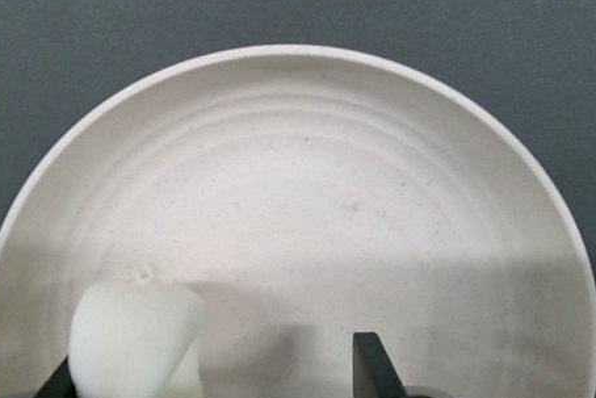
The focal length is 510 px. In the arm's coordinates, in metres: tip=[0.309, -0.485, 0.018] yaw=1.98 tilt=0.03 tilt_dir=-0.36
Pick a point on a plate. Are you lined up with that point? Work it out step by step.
Plate: at (364, 202)
Going straight down, the gripper lands at: (237, 342)
Offset right in the picture ≈ 0.046 m
Offset up in the picture ≈ 0.052 m
Picture right, in the arm's axes = (cos(yaw), sin(yaw)) = (cos(1.98), sin(1.98)) = (-0.398, 0.917)
Picture up, in the arm's axes = (-sin(yaw), cos(yaw)) = (-0.917, -0.398)
Move = offset right × picture right + offset up × picture up = 0.046 × (-0.398, 0.917) + 0.052 × (-0.917, -0.398) = (-0.066, 0.021) m
Goal = tip + move = (0.309, -0.485) + (-0.066, 0.021) = (0.243, -0.464) m
Length of the move = √((-0.066)² + 0.021²) = 0.069 m
Lined up (within 0.02 m)? 0.069 ≥ 0.02, so no
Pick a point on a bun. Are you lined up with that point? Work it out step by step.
Bun: at (138, 380)
Going straight down, the gripper lands at: (237, 342)
Offset right in the picture ≈ -0.020 m
Offset up in the picture ≈ 0.017 m (as if seen from straight overhead; perspective puts the point's pixel below the landing spot)
Picture right, in the arm's axes = (cos(yaw), sin(yaw)) = (cos(1.98), sin(1.98)) = (-0.398, 0.917)
Picture up, in the arm's axes = (-sin(yaw), cos(yaw)) = (-0.917, -0.398)
Move = offset right × picture right + offset up × picture up = -0.020 × (-0.398, 0.917) + 0.017 × (-0.917, -0.398) = (-0.008, -0.025) m
Goal = tip + move = (0.309, -0.485) + (-0.008, -0.025) = (0.301, -0.510) m
Length of the move = √((-0.008)² + (-0.025)²) = 0.026 m
Lined up (within 0.02 m)? 0.026 ≥ 0.02, so no
